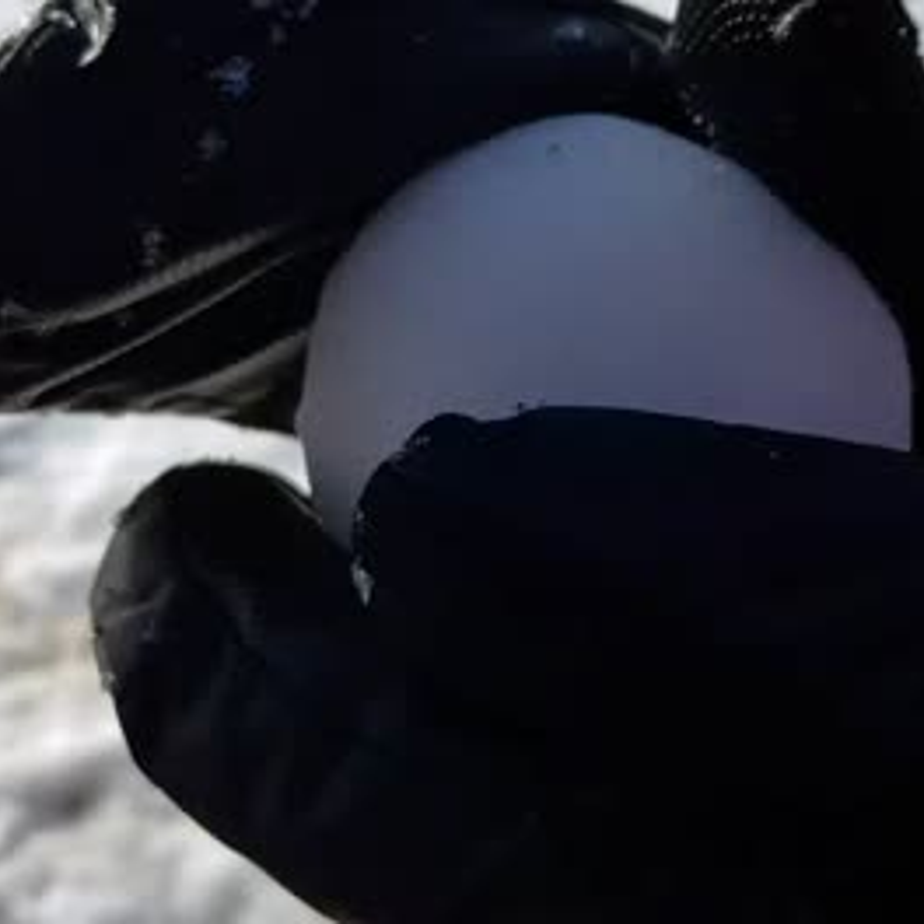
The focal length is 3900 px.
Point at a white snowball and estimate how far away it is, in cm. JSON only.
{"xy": [593, 306], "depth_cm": 50.6}
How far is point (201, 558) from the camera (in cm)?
54.6
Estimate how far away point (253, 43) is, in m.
0.520
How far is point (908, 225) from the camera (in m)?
0.526
